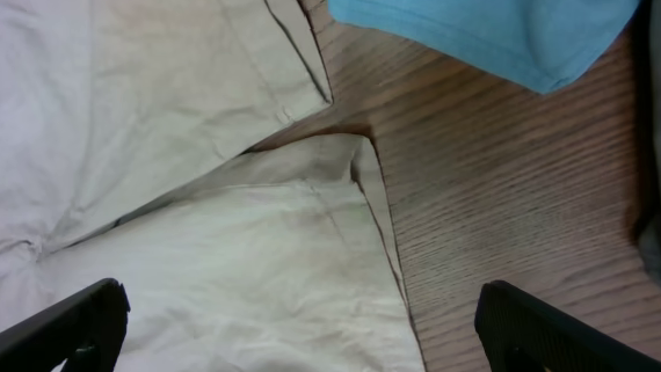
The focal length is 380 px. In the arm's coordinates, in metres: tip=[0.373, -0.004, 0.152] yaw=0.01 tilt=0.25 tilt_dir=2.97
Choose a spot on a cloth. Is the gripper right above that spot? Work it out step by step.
Cloth: pixel (525, 14)
Going straight down, the gripper lands at: (365, 125)
Offset right in the picture: about 0.076 m
Offset up in the picture: about 0.067 m
Picture right, in the arm's axes = (cos(yaw), sin(yaw)) = (cos(0.01), sin(0.01)) = (1.000, 0.010)
Picture up, in the arm's axes = (-sin(yaw), cos(yaw)) = (-0.010, 1.000)
Move = offset right * picture right + offset up * picture up = 0.076 * (1.000, 0.010) + 0.067 * (-0.010, 1.000) = (0.075, 0.068) m
New position = tip + move = (0.373, -0.004) + (0.075, 0.068) = (0.448, 0.064) m
Distance to move = sqrt(0.075^2 + 0.068^2) = 0.101 m
Lined up (within 0.02 m)? 0.101 >= 0.02, so no
